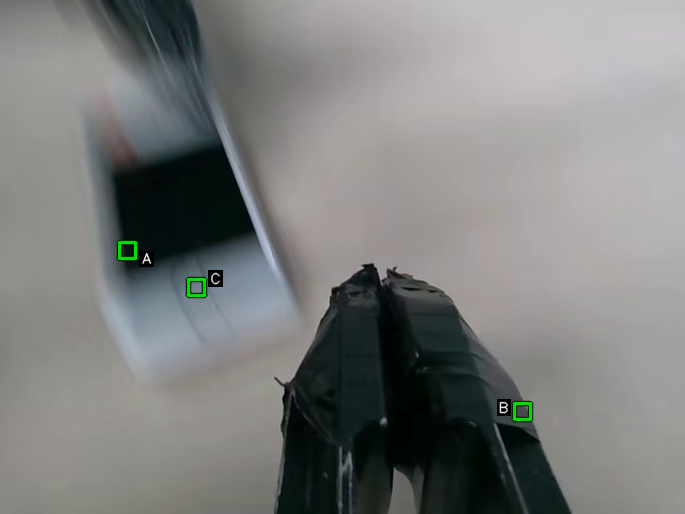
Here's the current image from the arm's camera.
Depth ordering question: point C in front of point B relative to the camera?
Nope
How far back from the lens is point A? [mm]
144 millimeters
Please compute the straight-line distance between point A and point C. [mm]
28 millimeters
